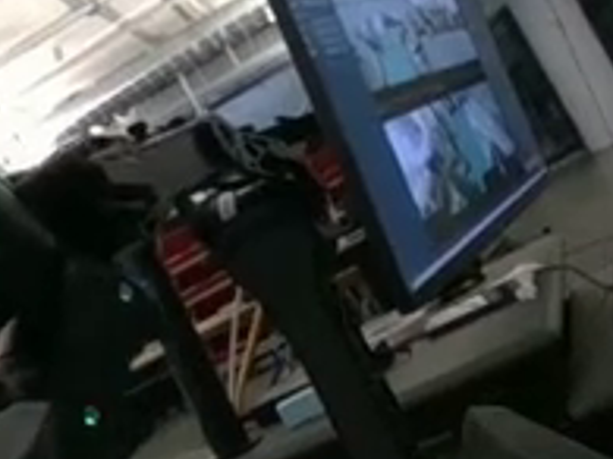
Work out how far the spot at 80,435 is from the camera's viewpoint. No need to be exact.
The distance between the lens and the spot at 80,435 is 385 millimeters.

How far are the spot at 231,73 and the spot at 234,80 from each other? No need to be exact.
The actual distance between the spot at 231,73 and the spot at 234,80 is close to 34 millimeters.

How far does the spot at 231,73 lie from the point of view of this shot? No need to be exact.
From the viewpoint of this photo, the spot at 231,73 is 4971 millimeters away.

